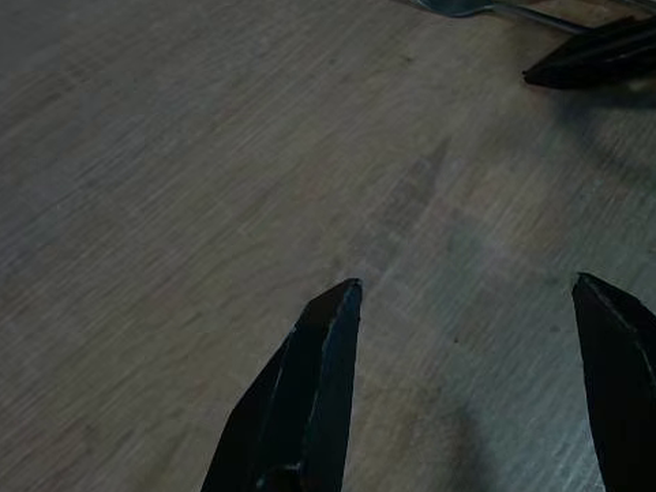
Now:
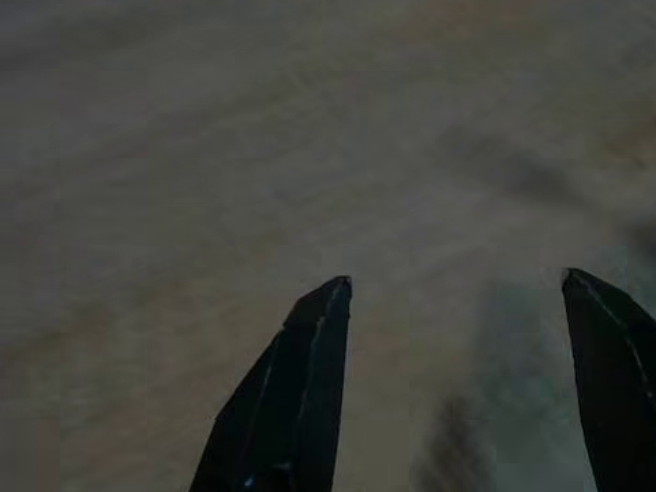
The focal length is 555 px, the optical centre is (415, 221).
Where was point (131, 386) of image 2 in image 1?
out of view
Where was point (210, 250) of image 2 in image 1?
[35, 255]
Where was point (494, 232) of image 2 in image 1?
[298, 152]
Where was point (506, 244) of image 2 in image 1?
[311, 159]
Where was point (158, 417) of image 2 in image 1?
[38, 414]
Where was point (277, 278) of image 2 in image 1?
[111, 257]
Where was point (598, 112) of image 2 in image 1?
[362, 22]
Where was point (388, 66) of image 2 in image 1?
[157, 33]
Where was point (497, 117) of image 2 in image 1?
[274, 52]
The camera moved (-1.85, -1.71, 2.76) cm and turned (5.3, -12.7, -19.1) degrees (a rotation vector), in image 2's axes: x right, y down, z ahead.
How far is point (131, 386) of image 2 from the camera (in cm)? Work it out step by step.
Match in image 1: out of view, so can't triangulate
Estimated depth ≈ 17.1 cm
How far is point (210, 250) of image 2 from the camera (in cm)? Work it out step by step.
Match in image 1: (35, 255)
Lens distortion: small
Corrected for the turn = (35, 255) rotated by (-5.3, 12.7, 19.1) degrees = (193, 206)
Shift in y = 206 − 250 = -44 px
Pixels from centre = 206 − 221 = -15 px
Depth = (focal length × move down − pixels from centre × move ahead) / shift = (555 × (-1.71) − (-15) × 2.76) / (-44) = (-949.05 − (-41.4)) / (-44) = -907.65 / (-44) = 20.6 cm
